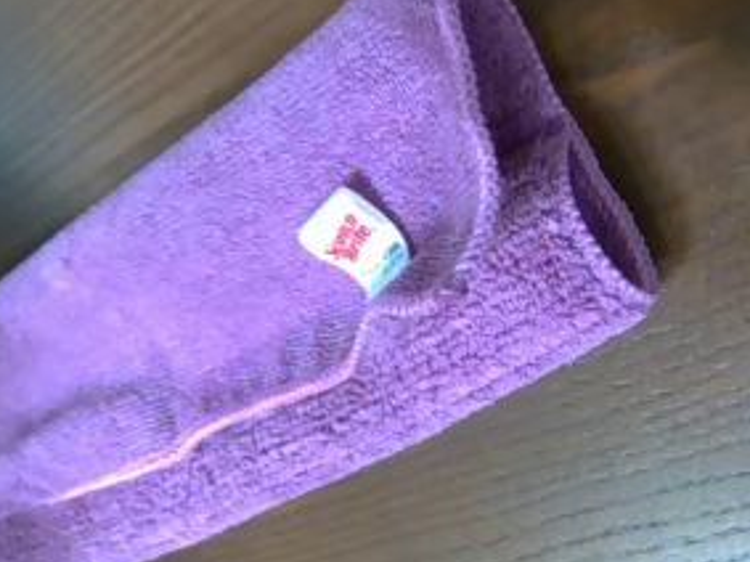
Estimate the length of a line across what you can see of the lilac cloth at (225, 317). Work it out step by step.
Actual span: about 9.5 cm
Opposite edges: (144, 171), (319, 486)
Span in the image = sqrt((319 - 144)^2 + (486 - 171)^2) = 360 px
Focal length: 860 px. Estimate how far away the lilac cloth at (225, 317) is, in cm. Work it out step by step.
Distance = focal length * actual span / span in the image = 860 * 9.5 / 360 = 22.7 cm
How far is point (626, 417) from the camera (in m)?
0.188
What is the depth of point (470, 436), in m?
0.211
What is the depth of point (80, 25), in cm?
29.6
